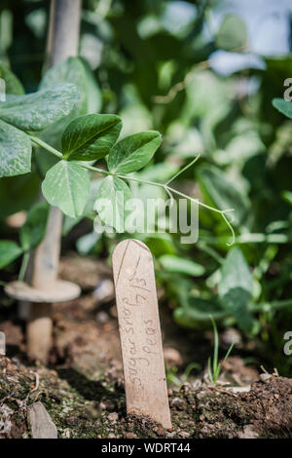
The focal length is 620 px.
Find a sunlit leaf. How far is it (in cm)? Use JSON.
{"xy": [67, 187], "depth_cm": 26.6}
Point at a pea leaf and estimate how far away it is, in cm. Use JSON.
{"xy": [85, 93], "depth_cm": 31.8}
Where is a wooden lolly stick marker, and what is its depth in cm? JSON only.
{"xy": [140, 332], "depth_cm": 28.4}
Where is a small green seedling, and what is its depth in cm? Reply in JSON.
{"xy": [215, 363], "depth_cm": 31.1}
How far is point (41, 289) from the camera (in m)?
0.34
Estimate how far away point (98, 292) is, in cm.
43.7
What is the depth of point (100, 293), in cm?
43.6
